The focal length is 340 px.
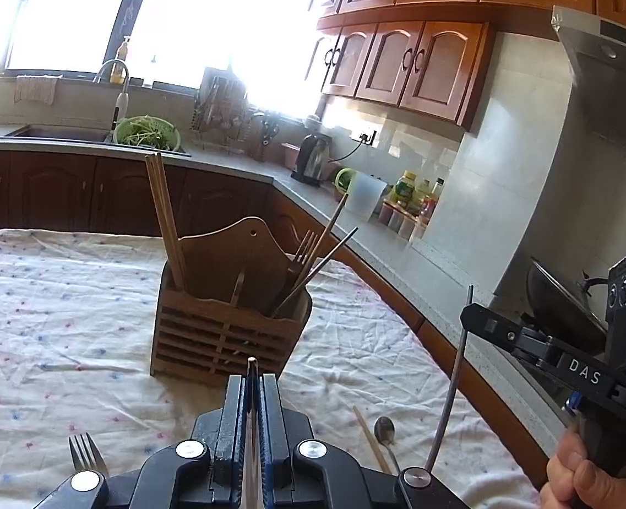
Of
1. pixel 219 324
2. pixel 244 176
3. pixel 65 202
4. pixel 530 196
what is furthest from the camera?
pixel 244 176

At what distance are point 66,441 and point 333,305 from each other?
0.529 m

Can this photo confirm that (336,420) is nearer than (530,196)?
Yes

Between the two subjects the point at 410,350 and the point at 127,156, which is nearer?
the point at 410,350

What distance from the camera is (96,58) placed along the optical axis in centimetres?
138.8

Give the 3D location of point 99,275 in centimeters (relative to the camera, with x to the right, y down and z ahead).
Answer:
(-32.9, 2.5, 45.5)

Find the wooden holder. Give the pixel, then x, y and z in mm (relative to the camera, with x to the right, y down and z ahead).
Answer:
[229,322], at (-82, 67, 322)

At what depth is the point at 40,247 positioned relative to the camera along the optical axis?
0.442 m

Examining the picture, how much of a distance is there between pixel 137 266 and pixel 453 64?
1200mm

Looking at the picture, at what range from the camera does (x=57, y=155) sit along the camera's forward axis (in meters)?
0.951

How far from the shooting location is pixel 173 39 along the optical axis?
1.550 metres

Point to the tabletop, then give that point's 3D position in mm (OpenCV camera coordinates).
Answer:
[44, 311], at (-343, 65, 335)

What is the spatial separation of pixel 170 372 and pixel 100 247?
0.311m

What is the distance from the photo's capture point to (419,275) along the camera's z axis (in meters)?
0.920

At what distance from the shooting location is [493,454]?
425 mm

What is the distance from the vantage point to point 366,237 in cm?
105.7

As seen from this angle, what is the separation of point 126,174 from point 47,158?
1.076 ft

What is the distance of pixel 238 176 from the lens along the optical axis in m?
1.361

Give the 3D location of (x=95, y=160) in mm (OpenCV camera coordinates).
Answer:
(-781, -379, 1043)
